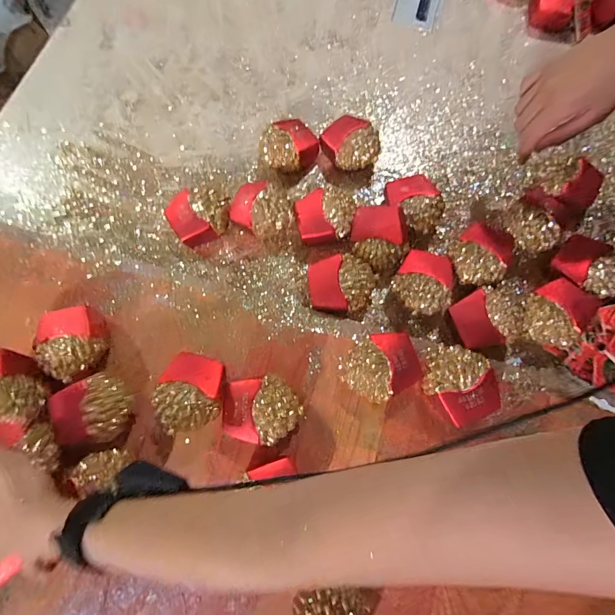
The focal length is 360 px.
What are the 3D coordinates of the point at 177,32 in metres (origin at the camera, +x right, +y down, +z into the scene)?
(-0.226, -0.477, 0.622)

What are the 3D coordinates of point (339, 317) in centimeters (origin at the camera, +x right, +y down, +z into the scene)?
(4.0, 1.3, 45.1)

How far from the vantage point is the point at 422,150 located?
56.1 cm

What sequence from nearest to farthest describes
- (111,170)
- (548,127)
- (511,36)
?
1. (548,127)
2. (111,170)
3. (511,36)

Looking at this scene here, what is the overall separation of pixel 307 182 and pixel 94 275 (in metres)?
0.324

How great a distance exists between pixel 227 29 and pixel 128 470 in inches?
27.68

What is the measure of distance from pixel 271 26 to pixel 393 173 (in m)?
0.356

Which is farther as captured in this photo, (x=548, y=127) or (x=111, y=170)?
(x=111, y=170)

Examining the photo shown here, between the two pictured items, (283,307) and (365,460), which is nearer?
(365,460)

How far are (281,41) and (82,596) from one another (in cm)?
81.8

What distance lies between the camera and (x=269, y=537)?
21.3cm

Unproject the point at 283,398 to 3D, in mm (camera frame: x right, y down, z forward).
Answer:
(-26, 99, 391)

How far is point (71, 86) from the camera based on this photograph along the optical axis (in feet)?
1.928

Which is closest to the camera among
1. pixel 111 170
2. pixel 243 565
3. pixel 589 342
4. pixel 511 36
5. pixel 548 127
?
pixel 243 565

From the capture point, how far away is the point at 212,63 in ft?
1.988

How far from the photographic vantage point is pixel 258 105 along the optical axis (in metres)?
0.582

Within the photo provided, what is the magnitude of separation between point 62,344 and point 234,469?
0.241 meters

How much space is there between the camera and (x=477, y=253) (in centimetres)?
45.0

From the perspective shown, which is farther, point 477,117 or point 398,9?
point 398,9

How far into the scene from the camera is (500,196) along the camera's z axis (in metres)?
0.517

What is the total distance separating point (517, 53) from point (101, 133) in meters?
0.689

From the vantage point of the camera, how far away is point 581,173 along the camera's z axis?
0.474 metres

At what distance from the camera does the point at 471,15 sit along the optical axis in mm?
619
